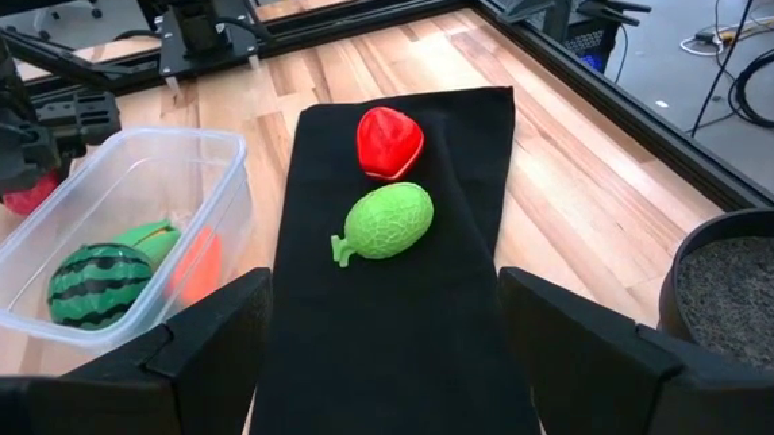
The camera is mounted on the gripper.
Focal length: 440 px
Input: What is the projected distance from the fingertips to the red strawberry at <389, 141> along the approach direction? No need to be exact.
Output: around 27 cm
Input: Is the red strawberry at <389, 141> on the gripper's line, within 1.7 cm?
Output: no
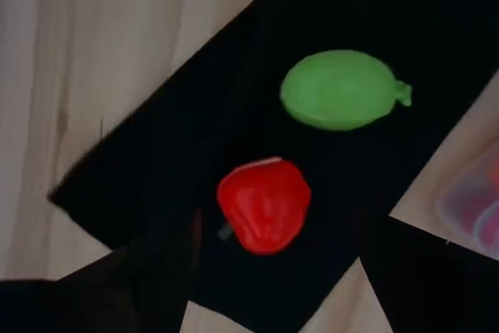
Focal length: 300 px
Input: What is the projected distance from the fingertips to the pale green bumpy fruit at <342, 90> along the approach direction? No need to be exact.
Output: around 7 cm
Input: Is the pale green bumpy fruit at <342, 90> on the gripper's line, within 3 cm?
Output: no
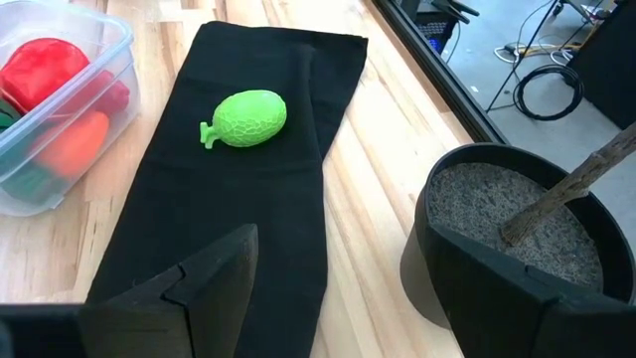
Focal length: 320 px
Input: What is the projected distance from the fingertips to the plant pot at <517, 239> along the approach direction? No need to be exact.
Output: around 7 cm
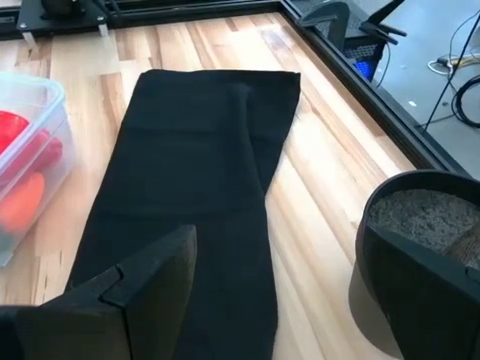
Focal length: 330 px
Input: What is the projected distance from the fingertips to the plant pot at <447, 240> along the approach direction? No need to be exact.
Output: around 9 cm
